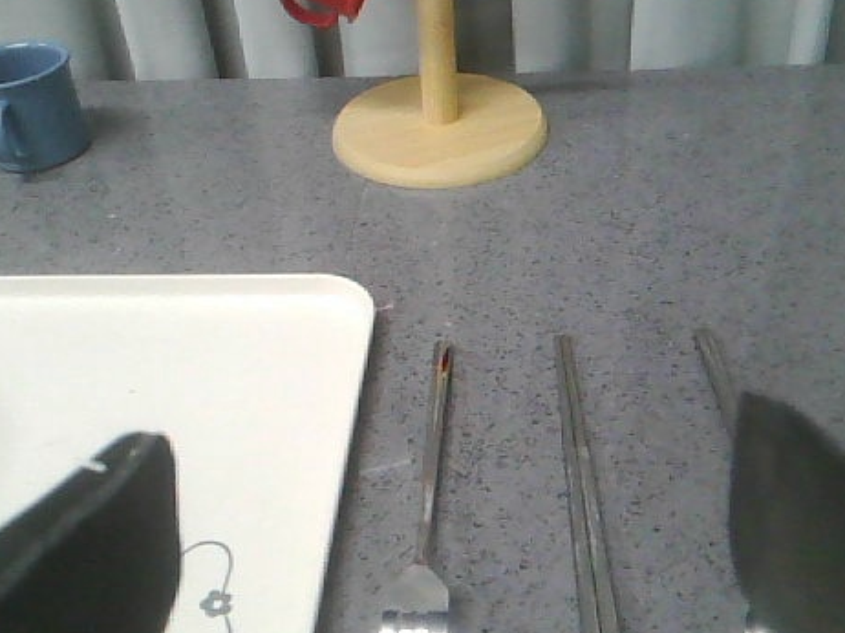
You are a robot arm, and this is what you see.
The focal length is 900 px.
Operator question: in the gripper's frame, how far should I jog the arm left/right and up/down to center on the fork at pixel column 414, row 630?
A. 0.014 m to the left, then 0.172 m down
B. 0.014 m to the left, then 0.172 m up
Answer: A. 0.014 m to the left, then 0.172 m down
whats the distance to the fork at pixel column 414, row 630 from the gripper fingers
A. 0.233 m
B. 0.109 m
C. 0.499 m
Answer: A. 0.233 m
